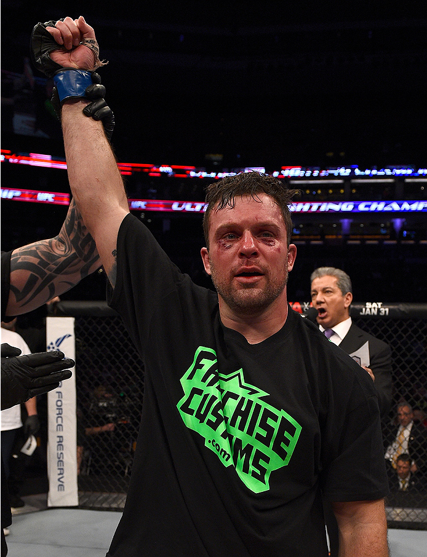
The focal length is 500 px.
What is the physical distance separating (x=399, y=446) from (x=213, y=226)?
3.58 meters

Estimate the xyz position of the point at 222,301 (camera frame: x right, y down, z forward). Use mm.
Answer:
(22, 57, 1235)

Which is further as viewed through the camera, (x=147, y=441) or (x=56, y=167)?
(x=56, y=167)

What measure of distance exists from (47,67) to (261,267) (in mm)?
775

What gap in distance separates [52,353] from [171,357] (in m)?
0.27

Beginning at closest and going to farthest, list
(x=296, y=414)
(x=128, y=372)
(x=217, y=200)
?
(x=296, y=414) < (x=217, y=200) < (x=128, y=372)

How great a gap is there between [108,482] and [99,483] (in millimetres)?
468

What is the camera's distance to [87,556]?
301 centimetres

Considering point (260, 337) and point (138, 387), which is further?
point (138, 387)

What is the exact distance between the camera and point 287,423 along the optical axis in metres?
1.06

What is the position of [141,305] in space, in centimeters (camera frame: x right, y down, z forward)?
(-17, 6, 120)

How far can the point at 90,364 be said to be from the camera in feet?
22.6

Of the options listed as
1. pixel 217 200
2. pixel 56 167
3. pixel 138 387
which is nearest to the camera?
pixel 217 200

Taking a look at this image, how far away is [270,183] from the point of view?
4.15ft

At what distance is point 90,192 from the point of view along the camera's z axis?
1.22 metres

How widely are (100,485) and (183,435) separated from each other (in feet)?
11.7

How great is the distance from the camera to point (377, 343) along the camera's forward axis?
2.99 m

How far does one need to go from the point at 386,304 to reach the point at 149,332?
2.64m

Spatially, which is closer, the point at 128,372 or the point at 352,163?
the point at 128,372

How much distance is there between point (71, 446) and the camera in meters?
3.60

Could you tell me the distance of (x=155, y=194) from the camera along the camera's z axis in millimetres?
12125

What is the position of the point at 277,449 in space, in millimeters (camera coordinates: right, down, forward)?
(135, 359, 1058)

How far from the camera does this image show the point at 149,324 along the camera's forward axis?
1.17 m
